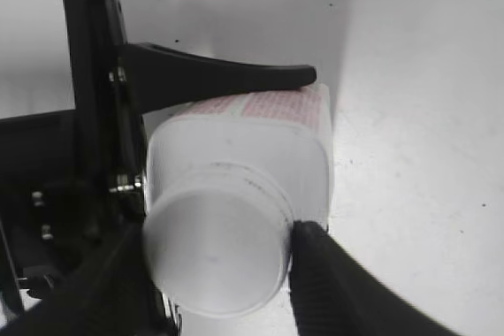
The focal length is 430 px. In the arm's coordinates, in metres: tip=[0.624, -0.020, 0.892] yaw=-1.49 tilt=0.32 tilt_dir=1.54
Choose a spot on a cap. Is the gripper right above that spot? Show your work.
Cap: pixel (214, 253)
Where the gripper would land: (218, 254)
Offset right in the image ≈ 0.003 m
Offset up in the image ≈ 0.010 m
Image right, in the arm's axes = (cos(yaw), sin(yaw)) = (cos(-1.49), sin(-1.49)) = (0.081, -0.997)
Image up, in the arm's axes = (-sin(yaw), cos(yaw)) = (0.997, 0.081)
Move = offset right * image right + offset up * image up = 0.003 * (0.081, -0.997) + 0.010 * (0.997, 0.081) = (0.010, -0.002) m
New position = tip + move = (0.624, -0.020) + (0.010, -0.002) = (0.634, -0.022) m
Length of the move = sqrt(0.010^2 + (-0.002)^2) = 0.010 m
Lined up (within 0.02 m)? 0.010 < 0.02, so yes
